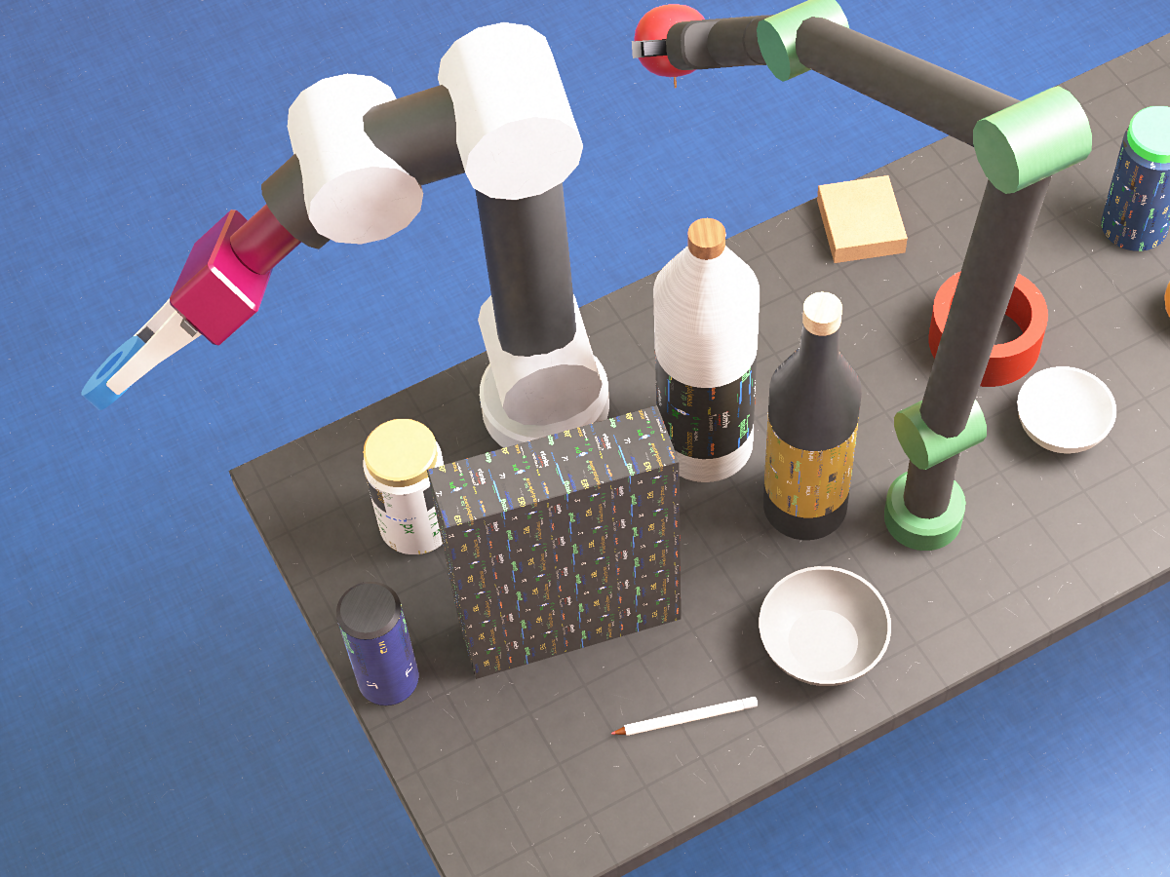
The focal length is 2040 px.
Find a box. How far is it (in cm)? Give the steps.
Position in the image: (861, 219)
Opposite edges: (823, 224), (899, 213)
Apparent size = √((899 − 823)² + (224 − 213)²) = 77 px
Actual size ≈ 7.4 cm
Depth = focal length × actual size ÷ apparent size = 2040 × 7.4 ÷ 77 = 196.1 cm
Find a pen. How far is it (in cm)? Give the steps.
Position in the image: (687, 716)
Opposite edges: (611, 733), (757, 701)
Apparent size = √((757 − 611)² + (733 − 701)²) = 149 px
Actual size ≈ 12.7 cm
Depth = focal length × actual size ÷ apparent size = 2040 × 12.7 ÷ 149 = 173.9 cm
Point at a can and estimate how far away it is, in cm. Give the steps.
Position in the image: (377, 642)
Opposite edges: (347, 651), (408, 635)
Apparent size = √((408 − 347)² + (651 − 635)²) = 63 px
Actual size ≈ 5.2 cm
Depth = focal length × actual size ÷ apparent size = 2040 × 5.2 ÷ 63 = 168.4 cm
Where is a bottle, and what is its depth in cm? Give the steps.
Position in the image: (707, 354)
Opposite edges: (655, 350), (757, 350)
Apparent size = 757 − 655 = 102 px
Actual size ≈ 8.5 cm
Depth = focal length × actual size ÷ apparent size = 2040 × 8.5 ÷ 102 = 170.0 cm
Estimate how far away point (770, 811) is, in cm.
255.6
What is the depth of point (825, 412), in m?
1.656
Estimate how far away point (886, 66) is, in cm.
148.5
